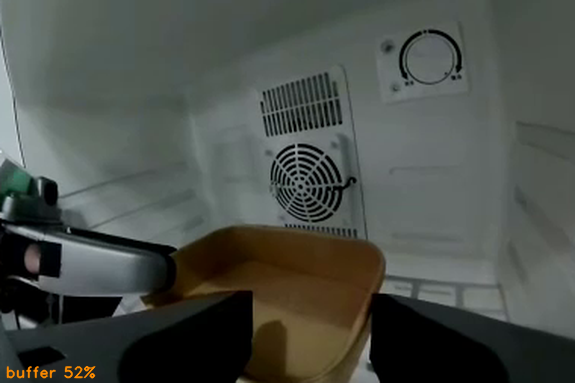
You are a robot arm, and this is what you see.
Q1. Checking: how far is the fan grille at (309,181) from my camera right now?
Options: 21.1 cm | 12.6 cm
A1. 21.1 cm

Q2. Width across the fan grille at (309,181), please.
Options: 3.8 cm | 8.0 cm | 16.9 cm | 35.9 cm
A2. 8.0 cm

